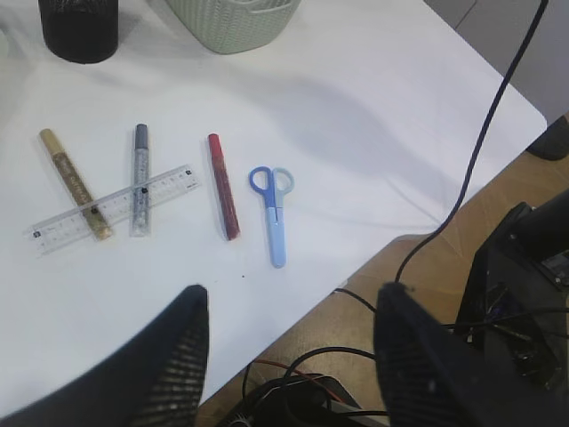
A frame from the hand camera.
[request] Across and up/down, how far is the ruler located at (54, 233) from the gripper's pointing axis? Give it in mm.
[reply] The in-plane displacement from the gripper axis to the ruler located at (54, 233) amounts to 211 mm to the left and 98 mm down.
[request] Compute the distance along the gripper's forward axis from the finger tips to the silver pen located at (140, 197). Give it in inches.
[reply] 11.8 in more.
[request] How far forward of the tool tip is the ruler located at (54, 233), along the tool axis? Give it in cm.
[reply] About 25.6 cm.
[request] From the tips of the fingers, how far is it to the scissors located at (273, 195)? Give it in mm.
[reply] roughly 371 mm
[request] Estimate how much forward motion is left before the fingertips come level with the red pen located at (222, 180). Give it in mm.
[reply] About 346 mm.
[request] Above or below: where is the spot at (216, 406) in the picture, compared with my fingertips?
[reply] The spot at (216, 406) appears below the fingertips in the picture.
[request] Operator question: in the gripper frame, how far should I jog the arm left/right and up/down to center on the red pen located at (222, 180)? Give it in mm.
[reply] Aligning the claw with the red pen located at (222, 180) in the end effector's frame takes 72 mm to the left and 77 mm down.
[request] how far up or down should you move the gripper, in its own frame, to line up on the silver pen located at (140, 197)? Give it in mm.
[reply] Shift 80 mm down.
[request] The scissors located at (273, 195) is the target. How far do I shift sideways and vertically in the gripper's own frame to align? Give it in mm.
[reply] It's 18 mm to the left and 98 mm down.
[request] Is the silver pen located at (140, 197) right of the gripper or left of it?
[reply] It's left for the silver pen located at (140, 197).
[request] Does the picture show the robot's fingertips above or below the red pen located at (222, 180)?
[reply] In the picture, the robot's fingertips are below the red pen located at (222, 180).
